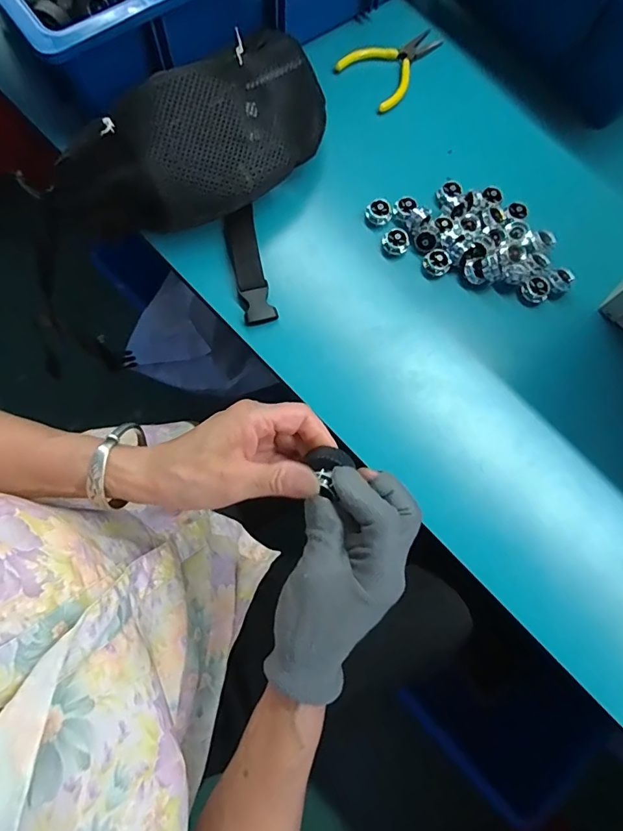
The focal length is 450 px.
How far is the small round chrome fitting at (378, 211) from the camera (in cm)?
44.0
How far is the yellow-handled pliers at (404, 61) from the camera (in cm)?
49.3
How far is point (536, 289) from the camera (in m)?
0.421
